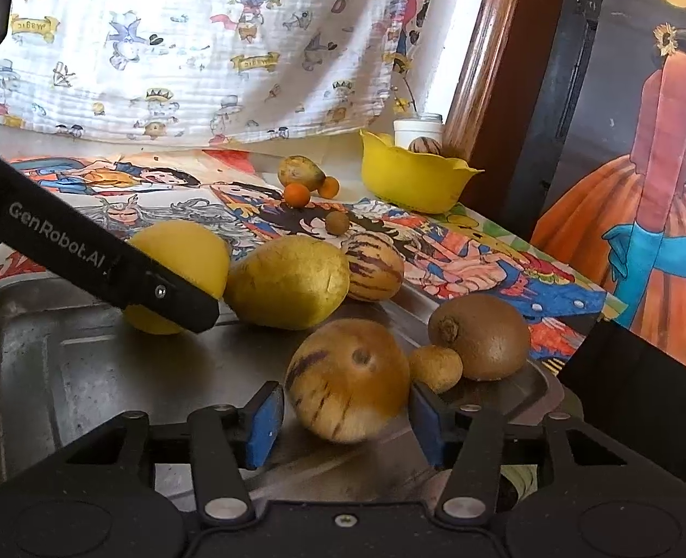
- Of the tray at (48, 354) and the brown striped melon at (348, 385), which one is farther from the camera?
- the tray
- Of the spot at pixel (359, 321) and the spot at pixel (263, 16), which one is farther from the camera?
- the spot at pixel (263, 16)
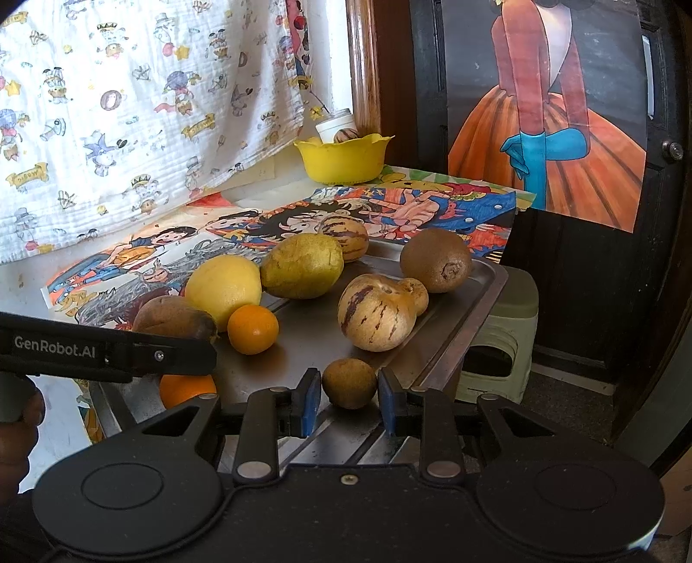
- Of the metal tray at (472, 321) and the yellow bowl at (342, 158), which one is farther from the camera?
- the yellow bowl
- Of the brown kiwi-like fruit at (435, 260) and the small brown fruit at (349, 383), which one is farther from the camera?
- the brown kiwi-like fruit
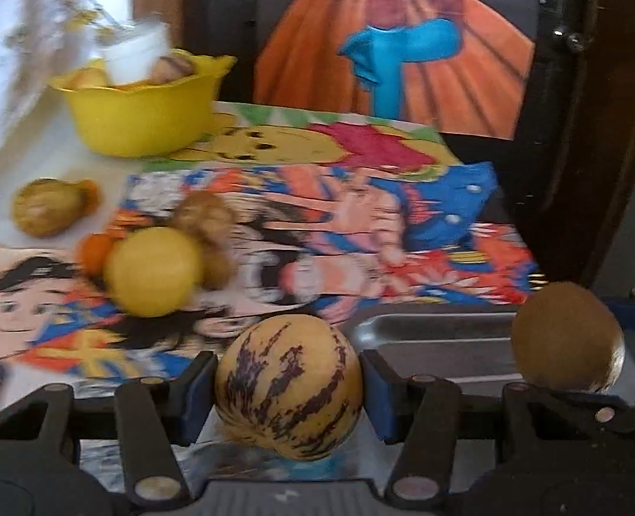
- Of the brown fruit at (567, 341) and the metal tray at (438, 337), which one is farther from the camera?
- the metal tray
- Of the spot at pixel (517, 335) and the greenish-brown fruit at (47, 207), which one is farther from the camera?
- the greenish-brown fruit at (47, 207)
